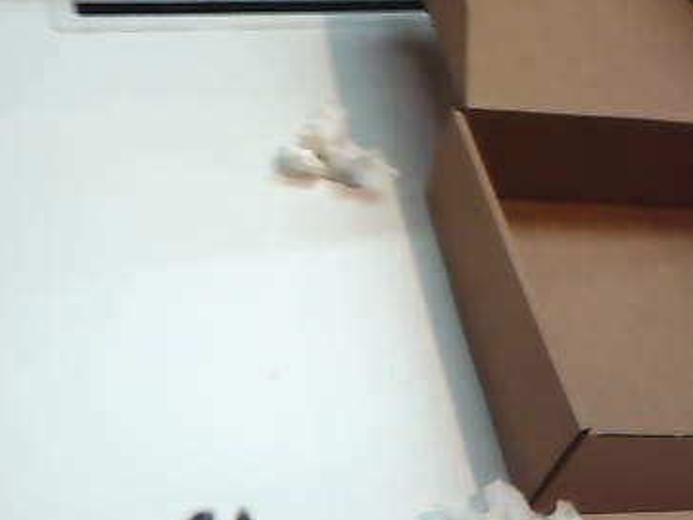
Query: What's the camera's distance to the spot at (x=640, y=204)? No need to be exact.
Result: About 513mm
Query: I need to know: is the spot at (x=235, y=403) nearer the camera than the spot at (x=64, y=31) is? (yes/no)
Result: Yes
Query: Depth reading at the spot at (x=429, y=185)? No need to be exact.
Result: About 475mm
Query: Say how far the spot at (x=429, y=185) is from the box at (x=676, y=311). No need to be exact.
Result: About 142mm
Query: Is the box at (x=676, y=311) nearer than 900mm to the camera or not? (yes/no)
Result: Yes
